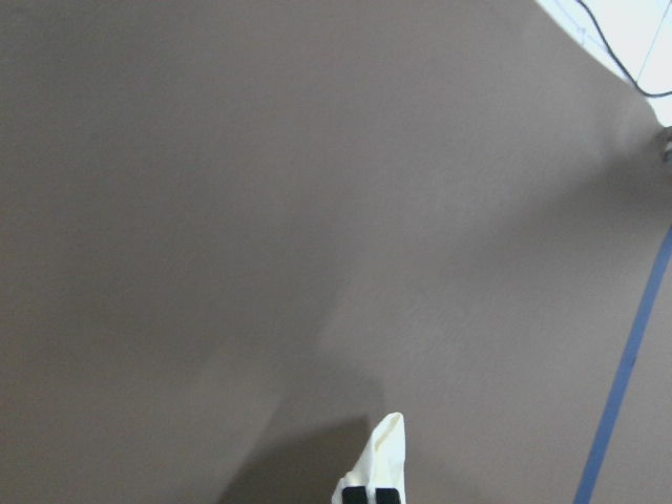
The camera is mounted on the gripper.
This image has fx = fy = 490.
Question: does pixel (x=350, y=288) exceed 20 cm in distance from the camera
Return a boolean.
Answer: true

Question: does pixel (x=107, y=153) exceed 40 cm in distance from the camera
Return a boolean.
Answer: false

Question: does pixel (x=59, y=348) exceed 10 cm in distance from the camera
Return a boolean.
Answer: true

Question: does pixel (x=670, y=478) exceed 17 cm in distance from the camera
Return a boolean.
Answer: true

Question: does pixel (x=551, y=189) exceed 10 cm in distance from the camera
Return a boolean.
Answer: true

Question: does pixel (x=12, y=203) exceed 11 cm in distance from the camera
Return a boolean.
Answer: true

